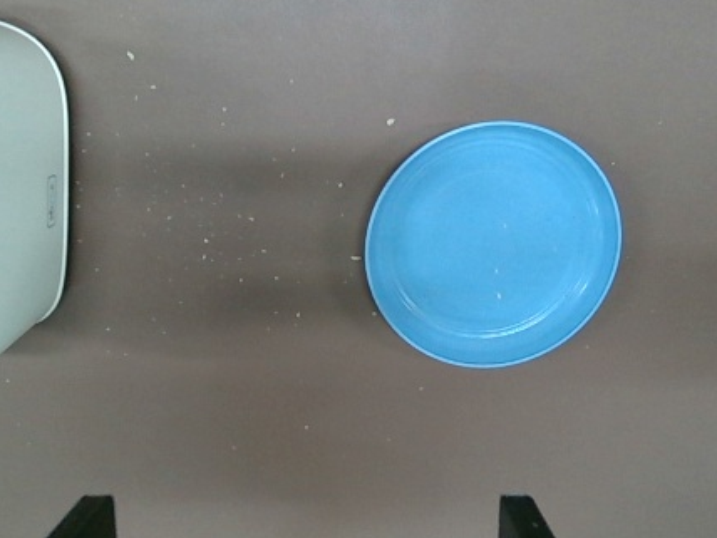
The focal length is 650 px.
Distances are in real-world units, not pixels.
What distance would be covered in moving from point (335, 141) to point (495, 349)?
0.215m

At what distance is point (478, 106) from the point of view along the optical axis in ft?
1.613

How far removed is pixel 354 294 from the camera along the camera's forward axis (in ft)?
1.762

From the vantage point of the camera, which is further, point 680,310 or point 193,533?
point 193,533

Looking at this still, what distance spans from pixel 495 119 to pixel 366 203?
0.118 metres

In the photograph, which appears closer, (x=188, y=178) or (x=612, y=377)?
(x=188, y=178)

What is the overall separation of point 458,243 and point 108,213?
0.278 m

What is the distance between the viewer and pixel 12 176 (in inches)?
15.63

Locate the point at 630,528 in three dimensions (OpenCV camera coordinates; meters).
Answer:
(0.261, 0.249, 0.623)

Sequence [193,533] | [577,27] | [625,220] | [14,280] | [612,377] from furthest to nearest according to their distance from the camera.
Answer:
[193,533]
[612,377]
[625,220]
[577,27]
[14,280]

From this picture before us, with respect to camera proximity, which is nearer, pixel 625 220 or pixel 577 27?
pixel 577 27

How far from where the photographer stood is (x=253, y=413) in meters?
0.570

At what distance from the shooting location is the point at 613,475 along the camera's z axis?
0.602 metres

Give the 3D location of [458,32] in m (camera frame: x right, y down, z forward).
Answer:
(0.073, -0.173, 0.474)

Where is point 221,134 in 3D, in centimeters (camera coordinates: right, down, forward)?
(-10.4, -10.2, 49.2)

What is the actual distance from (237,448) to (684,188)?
0.436 meters

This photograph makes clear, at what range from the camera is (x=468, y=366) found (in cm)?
53.9

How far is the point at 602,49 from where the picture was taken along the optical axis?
48.1 cm

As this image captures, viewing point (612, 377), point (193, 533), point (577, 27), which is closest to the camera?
point (577, 27)

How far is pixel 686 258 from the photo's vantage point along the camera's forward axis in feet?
1.759

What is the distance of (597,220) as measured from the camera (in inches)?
20.07

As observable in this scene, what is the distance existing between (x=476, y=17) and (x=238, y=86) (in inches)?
7.15

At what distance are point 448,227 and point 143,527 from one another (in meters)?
0.398
